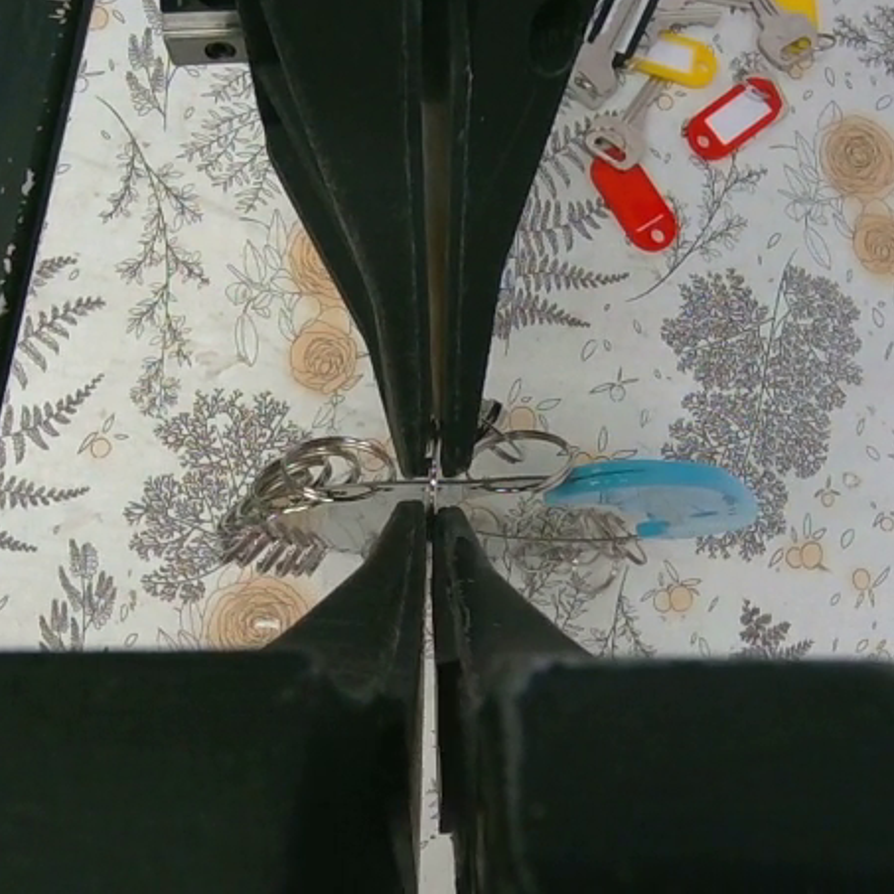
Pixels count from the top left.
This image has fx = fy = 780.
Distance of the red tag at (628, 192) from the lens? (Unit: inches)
12.8
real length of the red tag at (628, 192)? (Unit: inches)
1.6
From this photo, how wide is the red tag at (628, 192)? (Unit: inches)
0.8
